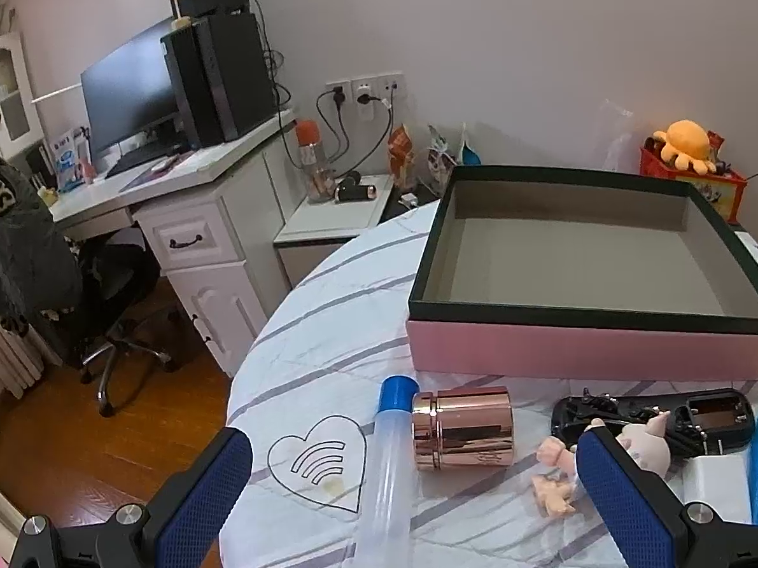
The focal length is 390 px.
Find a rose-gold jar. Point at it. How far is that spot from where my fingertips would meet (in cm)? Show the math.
Where the fingertips would meet: at (410, 419), depth ≈ 13.1 cm
Rose-gold jar: at (463, 429), depth ≈ 19.3 cm
Forward = object depth - fingertip depth = 19.3 - 13.1 = 6.2 cm
Right of the fingertips ≈ 2.7 cm
Down from the fingertips ≈ 2.3 cm
Straight-line distance = √(forward² + right² + down²) = √(6.2² + 2.7² + 2.3²) = 7.1 cm
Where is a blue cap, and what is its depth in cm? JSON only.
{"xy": [398, 394], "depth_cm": 23.4}
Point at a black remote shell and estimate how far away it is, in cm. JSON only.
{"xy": [697, 404], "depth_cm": 20.1}
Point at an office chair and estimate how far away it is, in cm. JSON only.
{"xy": [123, 271], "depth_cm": 111.9}
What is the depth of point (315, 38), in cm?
97.6
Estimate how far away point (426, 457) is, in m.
0.19
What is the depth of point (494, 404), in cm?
19.6
